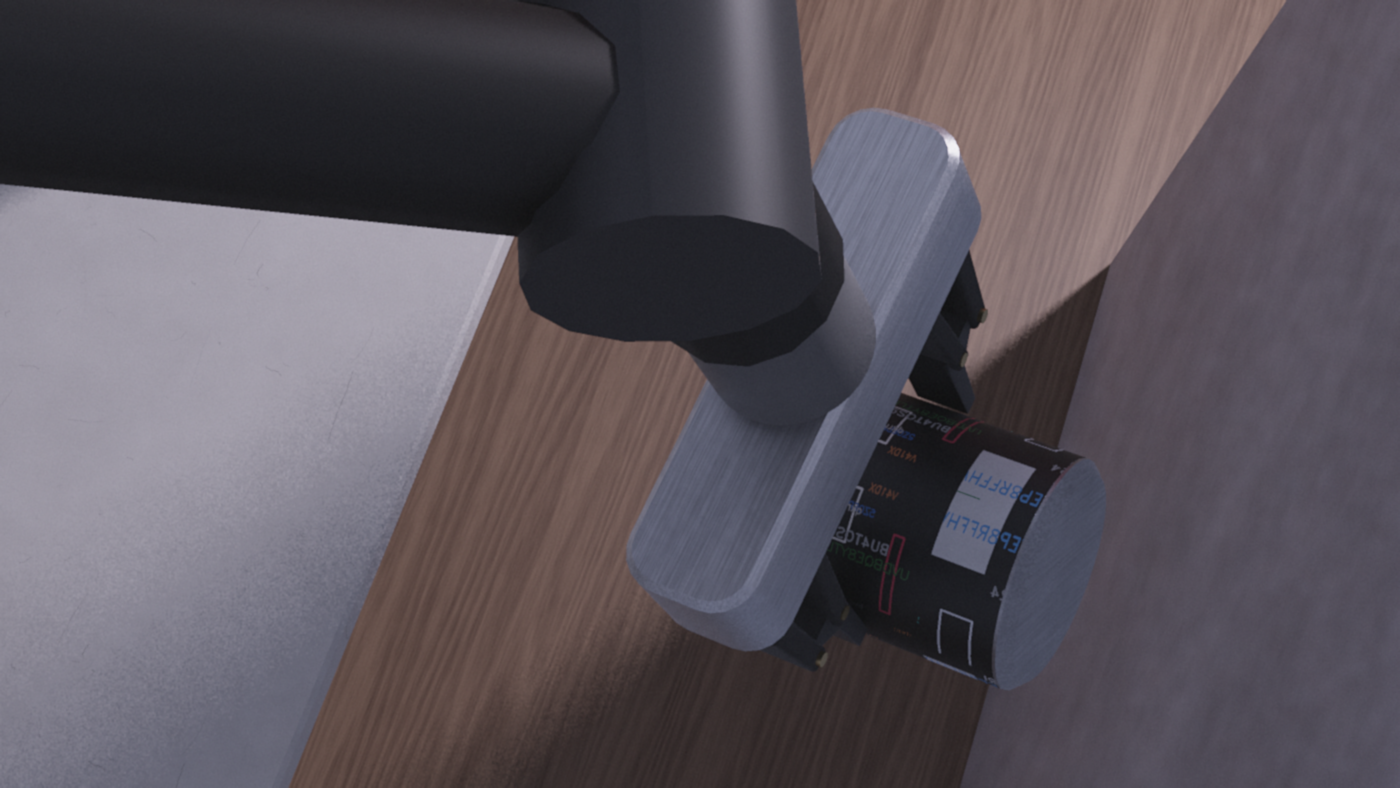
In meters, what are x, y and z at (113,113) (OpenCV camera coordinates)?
(-0.111, -0.053, 0.448)

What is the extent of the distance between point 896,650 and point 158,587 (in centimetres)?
79.3

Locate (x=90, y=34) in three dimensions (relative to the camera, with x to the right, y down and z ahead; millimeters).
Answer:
(-114, -67, 443)

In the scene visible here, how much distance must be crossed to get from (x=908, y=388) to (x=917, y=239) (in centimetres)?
99.9

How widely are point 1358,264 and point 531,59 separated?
58.1 centimetres

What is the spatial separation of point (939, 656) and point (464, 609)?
0.840 m

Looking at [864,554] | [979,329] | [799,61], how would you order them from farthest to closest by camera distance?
[979,329], [864,554], [799,61]

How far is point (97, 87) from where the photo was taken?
0.444 metres

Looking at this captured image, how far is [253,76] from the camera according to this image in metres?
0.456

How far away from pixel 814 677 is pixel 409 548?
0.274 meters

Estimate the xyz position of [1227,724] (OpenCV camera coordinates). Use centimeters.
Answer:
(20.5, 12.8, 92.3)

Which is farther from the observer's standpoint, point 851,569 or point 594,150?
point 851,569

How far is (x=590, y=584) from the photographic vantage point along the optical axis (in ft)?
5.033

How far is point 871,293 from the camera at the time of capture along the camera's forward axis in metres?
0.618

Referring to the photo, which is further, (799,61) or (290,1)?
(799,61)

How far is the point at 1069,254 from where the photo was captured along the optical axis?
5.487 ft

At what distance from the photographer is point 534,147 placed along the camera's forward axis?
0.480 meters

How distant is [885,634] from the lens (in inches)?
28.18

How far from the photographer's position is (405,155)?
0.472 metres

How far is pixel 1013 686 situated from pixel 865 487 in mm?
76

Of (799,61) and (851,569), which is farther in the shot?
(851,569)

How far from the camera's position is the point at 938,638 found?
70.1 centimetres

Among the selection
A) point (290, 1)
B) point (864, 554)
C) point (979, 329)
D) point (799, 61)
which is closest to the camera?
point (290, 1)
